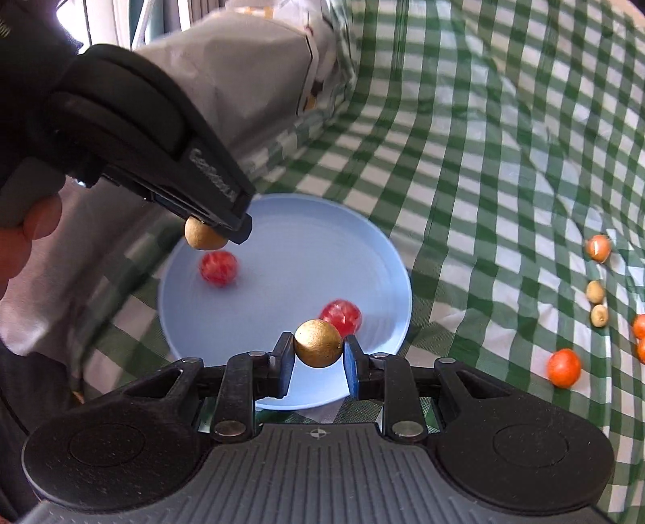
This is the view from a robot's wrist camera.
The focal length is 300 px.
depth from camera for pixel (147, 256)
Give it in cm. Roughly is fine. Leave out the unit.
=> 24
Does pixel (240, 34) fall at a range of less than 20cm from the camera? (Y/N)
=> N.
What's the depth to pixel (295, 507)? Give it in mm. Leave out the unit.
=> 37
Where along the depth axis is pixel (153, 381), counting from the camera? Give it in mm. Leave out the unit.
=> 73
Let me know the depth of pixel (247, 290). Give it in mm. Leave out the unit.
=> 244
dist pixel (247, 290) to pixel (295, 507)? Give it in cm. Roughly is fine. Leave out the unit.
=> 22
